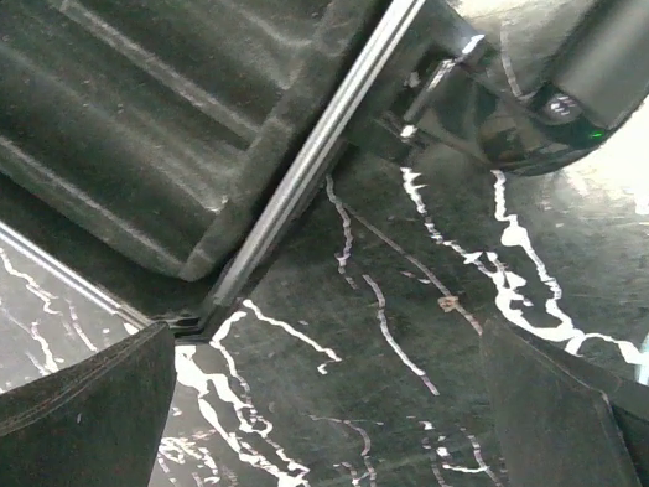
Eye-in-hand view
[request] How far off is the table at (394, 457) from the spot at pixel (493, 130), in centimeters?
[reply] 14.2 cm
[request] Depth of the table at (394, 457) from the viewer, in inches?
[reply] 8.5 in
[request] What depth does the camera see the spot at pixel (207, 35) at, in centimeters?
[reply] 15.7 cm
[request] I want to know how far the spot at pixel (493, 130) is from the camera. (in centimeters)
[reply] 13.3 cm
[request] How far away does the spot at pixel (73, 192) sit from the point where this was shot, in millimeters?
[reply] 162 mm
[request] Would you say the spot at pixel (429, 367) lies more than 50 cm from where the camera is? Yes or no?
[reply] no
